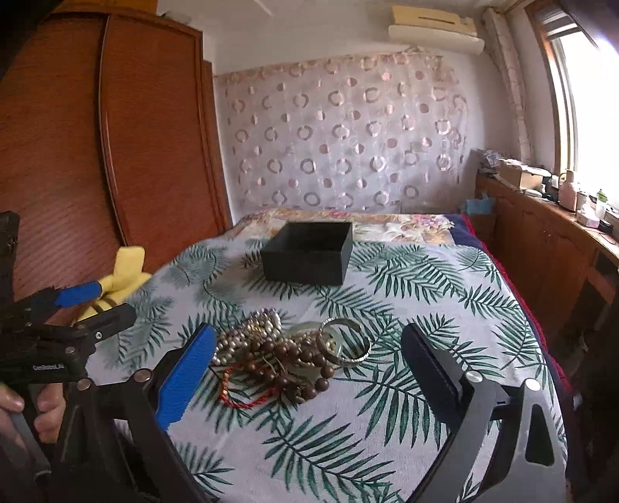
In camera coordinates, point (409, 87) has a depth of 1.50 meters.
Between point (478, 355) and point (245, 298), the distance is 0.32 meters.
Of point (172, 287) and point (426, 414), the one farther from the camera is point (172, 287).
